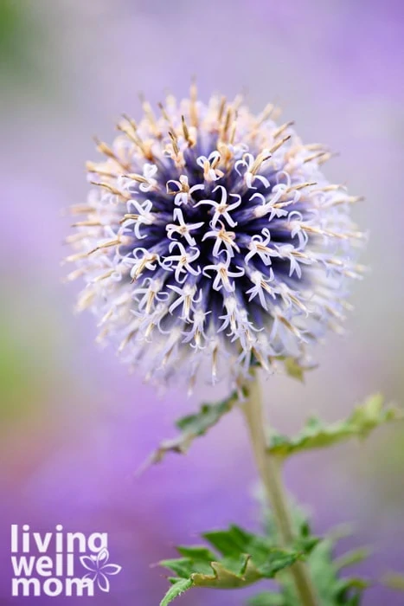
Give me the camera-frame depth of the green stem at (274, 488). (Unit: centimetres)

Roughly 13.8 cm

